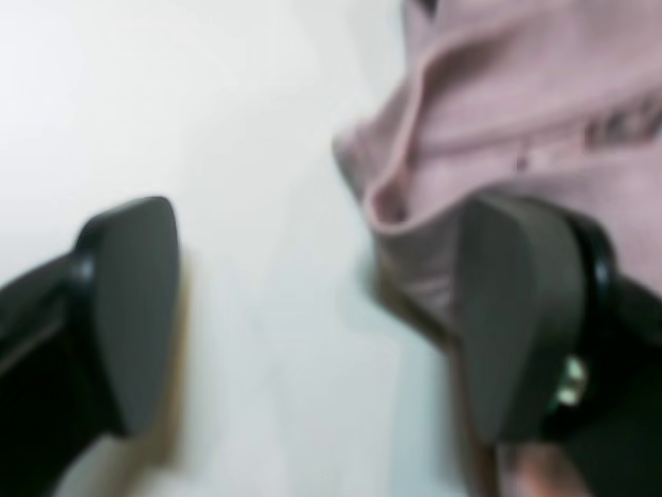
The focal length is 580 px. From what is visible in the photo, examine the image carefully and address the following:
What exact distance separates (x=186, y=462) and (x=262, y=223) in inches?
2.15

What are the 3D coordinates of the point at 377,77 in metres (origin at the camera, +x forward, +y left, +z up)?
(0.142, -0.011, 0.041)

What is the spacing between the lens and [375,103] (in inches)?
5.53

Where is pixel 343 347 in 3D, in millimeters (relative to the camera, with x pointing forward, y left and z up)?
(133, -3, -23)

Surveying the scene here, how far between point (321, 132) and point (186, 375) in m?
0.063

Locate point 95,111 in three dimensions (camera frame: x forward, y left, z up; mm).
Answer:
(122, 50, 29)

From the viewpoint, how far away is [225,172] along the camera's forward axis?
0.130 m

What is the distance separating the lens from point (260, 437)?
0.412ft

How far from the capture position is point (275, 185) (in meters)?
0.133

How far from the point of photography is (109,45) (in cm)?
12.4

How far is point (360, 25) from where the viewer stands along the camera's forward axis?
0.143m

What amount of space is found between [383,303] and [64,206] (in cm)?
7.4

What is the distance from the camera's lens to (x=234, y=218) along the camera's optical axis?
129 millimetres

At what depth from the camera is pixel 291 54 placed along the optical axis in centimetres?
13.7

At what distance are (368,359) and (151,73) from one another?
0.264 feet

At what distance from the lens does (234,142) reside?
0.131 meters

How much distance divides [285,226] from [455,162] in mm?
41

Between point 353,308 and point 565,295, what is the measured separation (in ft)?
0.211
